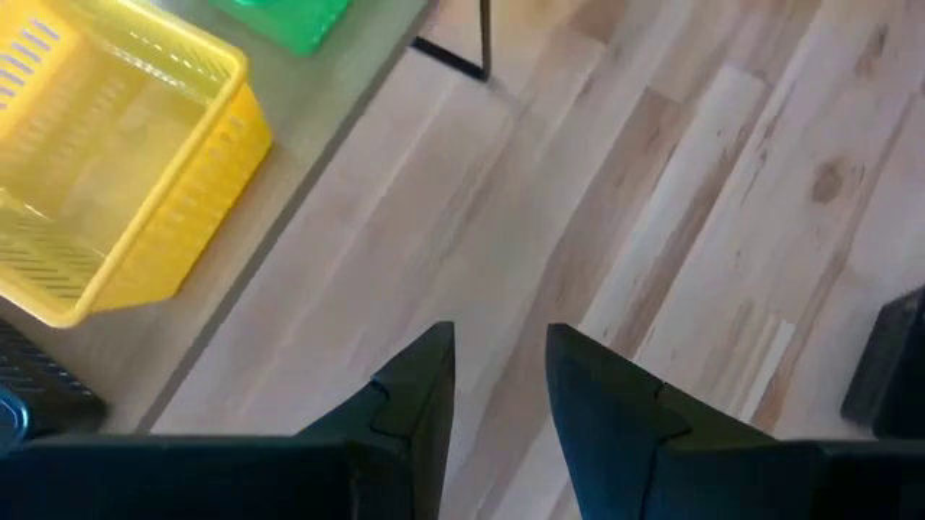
### If something struck the bright green basket at pixel 284,28 on its right as seen in the photo, would the bright green basket at pixel 284,28 move toward the middle or the edge of the frame?
the edge

### Which image direction, right or left, takes a centred tool toward the yellow basket at pixel 136,137?
left

